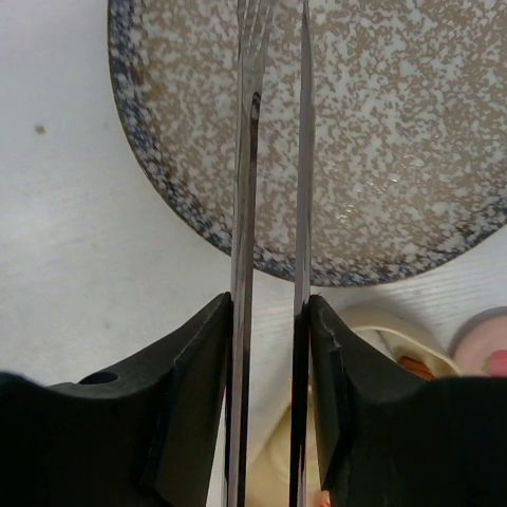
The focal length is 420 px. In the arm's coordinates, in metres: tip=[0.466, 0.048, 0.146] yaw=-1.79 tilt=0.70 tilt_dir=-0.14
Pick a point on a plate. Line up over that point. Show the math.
Plate: pixel (425, 127)
Going straight down, the gripper lands at: (290, 252)
Offset right in the picture ≈ 0.078 m
Offset up in the picture ≈ 0.076 m
Picture right, in the arm's axes = (cos(yaw), sin(yaw)) = (cos(-1.79), sin(-1.79)) = (-0.217, -0.976)
Picture up, in the arm's axes = (-sin(yaw), cos(yaw)) = (0.976, -0.217)
Move = offset right * picture right + offset up * picture up = 0.078 * (-0.217, -0.976) + 0.076 * (0.976, -0.217) = (0.057, -0.093) m
Goal = tip + move = (0.466, 0.048) + (0.057, -0.093) = (0.523, -0.045) m
Distance to move = sqrt(0.057^2 + (-0.093)^2) = 0.109 m
Lined up before moving (within 0.02 m)? 0.109 >= 0.02, so no
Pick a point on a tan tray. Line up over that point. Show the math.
Tan tray: pixel (382, 321)
Going straight down, the gripper lands at: (290, 252)
Offset right in the picture ≈ 0.057 m
Offset up in the picture ≈ -0.040 m
Picture right, in the arm's axes = (cos(yaw), sin(yaw)) = (cos(-1.79), sin(-1.79)) = (-0.217, -0.976)
Picture up, in the arm's axes = (-sin(yaw), cos(yaw)) = (0.976, -0.217)
Move = offset right * picture right + offset up * picture up = 0.057 * (-0.217, -0.976) + (-0.040) * (0.976, -0.217) = (-0.051, -0.047) m
Goal = tip + move = (0.466, 0.048) + (-0.051, -0.047) = (0.415, 0.001) m
Distance to move = sqrt((-0.051)^2 + (-0.047)^2) = 0.069 m
Lined up before moving (within 0.02 m)? 0.069 >= 0.02, so no
